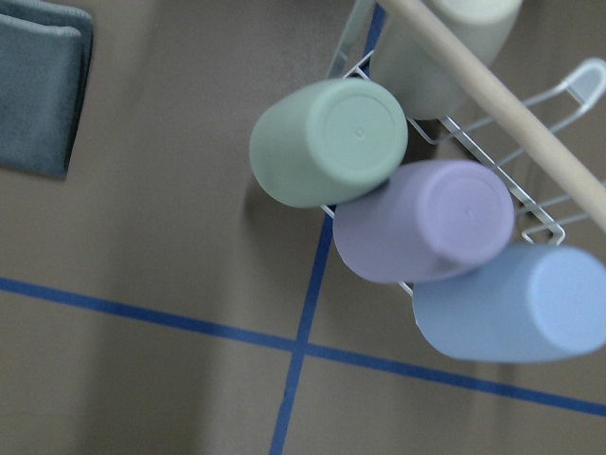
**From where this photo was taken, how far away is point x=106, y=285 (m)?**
Roughly 0.346 meters from the viewpoint.

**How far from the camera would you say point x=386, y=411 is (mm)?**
Around 358 millimeters.

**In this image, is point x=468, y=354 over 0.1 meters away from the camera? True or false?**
true

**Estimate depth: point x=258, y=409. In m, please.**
Roughly 0.349 meters.

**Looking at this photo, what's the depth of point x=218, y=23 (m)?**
It's about 0.368 meters away.

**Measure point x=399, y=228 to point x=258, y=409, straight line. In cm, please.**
Just about 21.2 centimeters.

